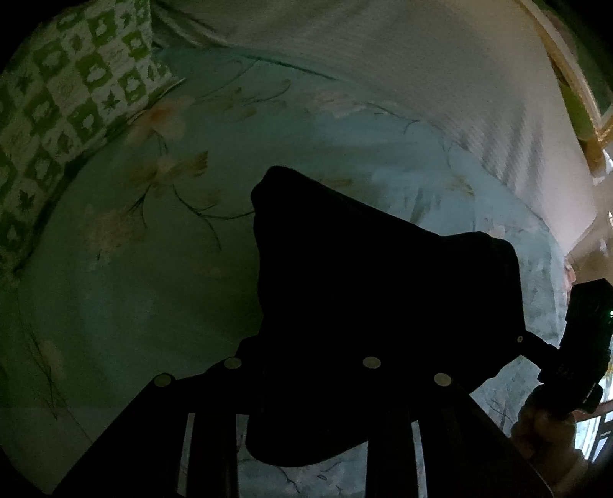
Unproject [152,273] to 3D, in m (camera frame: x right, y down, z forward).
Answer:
(-0.124, 0.014, 0.168)

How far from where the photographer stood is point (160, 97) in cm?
21.8

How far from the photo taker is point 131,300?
0.15 m

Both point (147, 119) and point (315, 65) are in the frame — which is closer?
point (147, 119)

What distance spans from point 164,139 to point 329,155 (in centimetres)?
18.8

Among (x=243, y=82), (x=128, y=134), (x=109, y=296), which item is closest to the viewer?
(x=109, y=296)

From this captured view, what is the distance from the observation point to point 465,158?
1.049 ft

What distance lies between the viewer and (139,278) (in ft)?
0.54

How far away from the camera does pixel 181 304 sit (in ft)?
0.56

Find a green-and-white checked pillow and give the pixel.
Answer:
(65, 100)

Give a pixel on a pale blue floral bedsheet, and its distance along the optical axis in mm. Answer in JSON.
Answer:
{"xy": [153, 268], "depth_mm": 170}

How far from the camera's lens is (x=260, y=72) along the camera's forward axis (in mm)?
260

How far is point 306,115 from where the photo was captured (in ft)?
0.86

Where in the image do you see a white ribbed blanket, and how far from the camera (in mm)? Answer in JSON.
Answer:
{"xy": [422, 77], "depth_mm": 252}

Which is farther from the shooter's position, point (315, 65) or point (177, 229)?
point (315, 65)

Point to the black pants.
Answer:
(364,291)

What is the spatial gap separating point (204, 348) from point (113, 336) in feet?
0.27

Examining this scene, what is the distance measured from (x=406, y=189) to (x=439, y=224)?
0.07 meters

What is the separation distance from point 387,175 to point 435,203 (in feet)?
0.27

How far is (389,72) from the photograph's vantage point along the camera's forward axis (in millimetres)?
263

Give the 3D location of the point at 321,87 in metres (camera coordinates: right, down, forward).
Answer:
(0.028, -0.242, 0.277)
